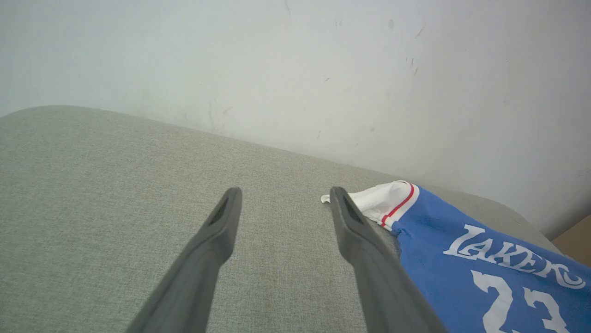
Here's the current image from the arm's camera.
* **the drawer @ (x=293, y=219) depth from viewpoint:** Not in this picture.
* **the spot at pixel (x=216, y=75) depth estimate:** 49 cm.
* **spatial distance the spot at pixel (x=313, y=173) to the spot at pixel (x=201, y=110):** 32 cm.
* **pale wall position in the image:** (x=277, y=69)
